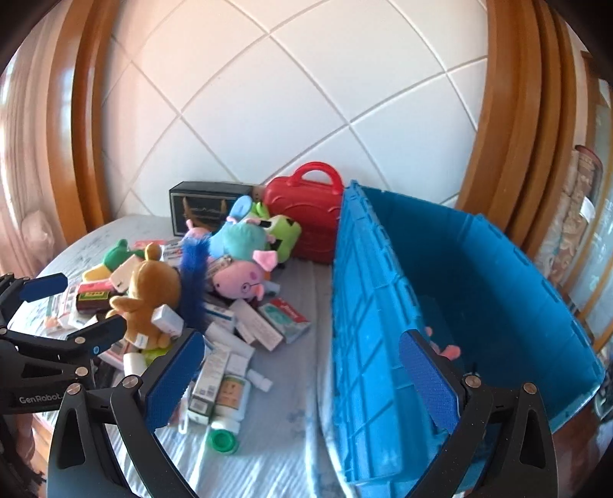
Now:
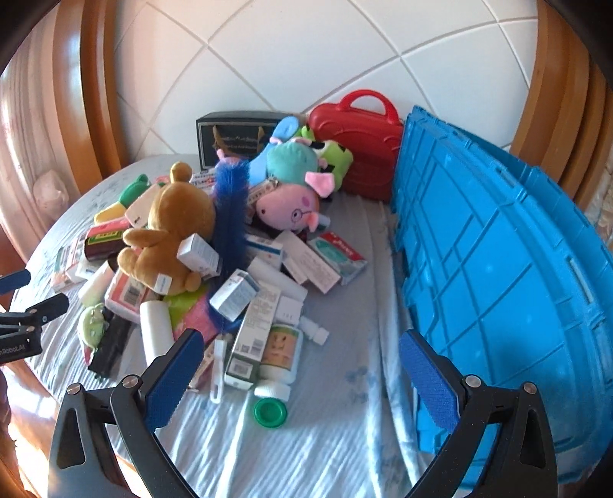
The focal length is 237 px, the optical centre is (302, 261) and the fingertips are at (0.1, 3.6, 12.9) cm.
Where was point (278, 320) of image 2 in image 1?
[229, 372]
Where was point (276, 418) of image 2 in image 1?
[226, 444]
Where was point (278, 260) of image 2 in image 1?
[231, 325]
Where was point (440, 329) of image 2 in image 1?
[345, 380]
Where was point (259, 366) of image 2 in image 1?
[214, 405]
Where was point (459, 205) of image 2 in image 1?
[357, 284]
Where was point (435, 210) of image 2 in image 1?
[349, 284]
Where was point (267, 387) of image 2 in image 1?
[220, 422]
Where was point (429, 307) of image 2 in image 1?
[340, 363]
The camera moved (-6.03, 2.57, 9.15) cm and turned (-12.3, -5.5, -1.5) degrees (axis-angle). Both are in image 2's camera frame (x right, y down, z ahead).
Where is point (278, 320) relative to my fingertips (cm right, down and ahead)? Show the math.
Same point in image 1: (229, 372)
Lens distortion: too large to triangulate
Estimated depth ≈ 30.6 cm
Right of the camera ≈ -3.1 cm
Down from the camera ≈ 7.8 cm
Offset = (right, down, depth) - fingertips = (-3.1, 7.8, 30.6) - (0.1, 3.6, 12.9) = (-3.2, 4.2, 17.7) cm
If I closed now, would that point be between the fingertips? no
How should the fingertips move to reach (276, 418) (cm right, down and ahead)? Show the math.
Same point in image 1: (226, 444)
Lens distortion: too large to triangulate
Estimated depth ≈ 23.2 cm
Right of the camera ≈ -3.0 cm
Down from the camera ≈ 18.4 cm
Offset = (right, down, depth) - fingertips = (-3.0, 18.4, 23.2) - (0.1, 3.6, 12.9) = (-3.1, 14.8, 10.3) cm
If I closed now, would that point be between the fingertips? no
